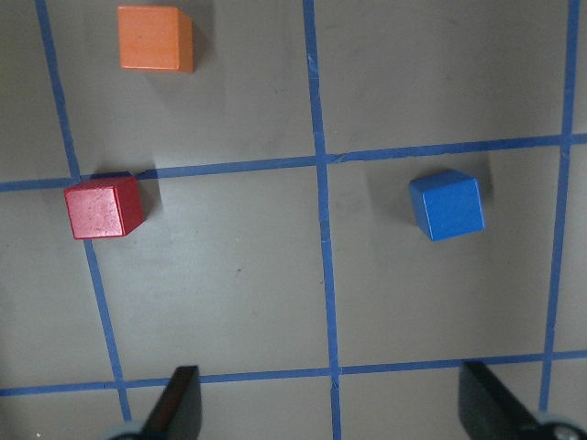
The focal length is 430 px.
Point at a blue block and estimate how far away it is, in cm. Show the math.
Position in the image: (445, 197)
Endpoints: (414, 213), (479, 196)
Span in the image = sqrt((479 - 414)**2 + (213 - 196)**2) = 67 px
True span ~ 6.0 cm
Distance = focal length * true span / span in the image = 430 * 6.0 / 67 = 38.5 cm
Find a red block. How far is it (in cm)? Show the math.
Position in the image: (105, 210)
Endpoints: (69, 214), (139, 202)
Span in the image = sqrt((139 - 69)**2 + (214 - 202)**2) = 71 px
True span ~ 6.3 cm
Distance = focal length * true span / span in the image = 430 * 6.3 / 71 = 38.2 cm
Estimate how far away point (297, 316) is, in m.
0.46
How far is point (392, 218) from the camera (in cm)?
43.2
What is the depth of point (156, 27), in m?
0.34
